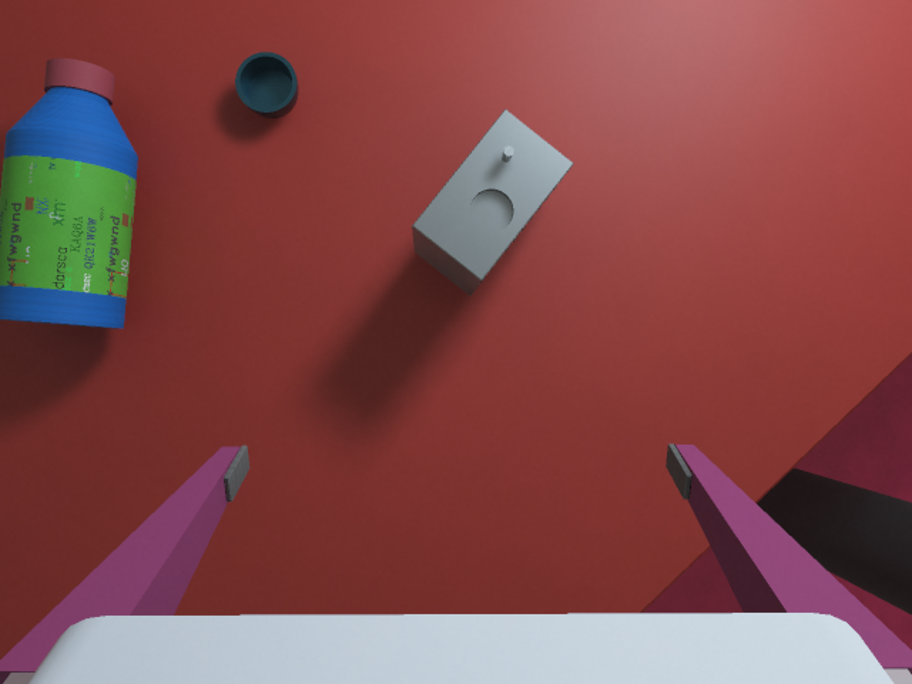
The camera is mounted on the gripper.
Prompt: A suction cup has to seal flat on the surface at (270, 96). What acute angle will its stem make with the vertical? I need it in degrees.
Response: 0 deg

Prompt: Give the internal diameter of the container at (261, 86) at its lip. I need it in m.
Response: 0.027 meters

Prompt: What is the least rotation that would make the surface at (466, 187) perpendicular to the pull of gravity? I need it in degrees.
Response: 0 deg

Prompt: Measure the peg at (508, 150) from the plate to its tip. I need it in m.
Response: 0.010 meters

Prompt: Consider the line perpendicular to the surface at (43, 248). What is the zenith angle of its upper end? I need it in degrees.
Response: 8 deg

